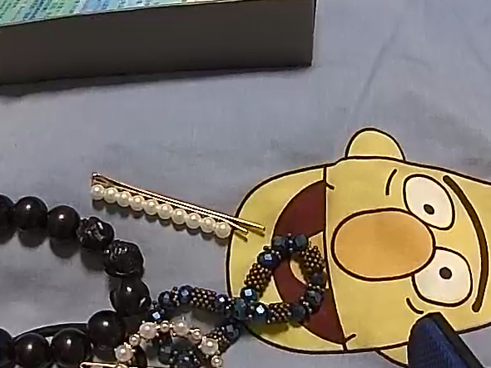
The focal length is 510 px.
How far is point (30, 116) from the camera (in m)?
0.23
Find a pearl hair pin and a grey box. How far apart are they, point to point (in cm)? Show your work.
Pearl hair pin: at (108, 189), depth ≈ 19.6 cm
Grey box: at (246, 32), depth ≈ 20.5 cm
Offset in the image plane ≈ 8.5 cm
Depth offset = 20.5 − 19.6 = 0.9 cm
Distance = √(offset in the image plane² + depth offset²) = √(8.5² + 0.9²) = 8.5 cm
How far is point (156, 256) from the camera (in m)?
0.19
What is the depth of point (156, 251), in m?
0.19
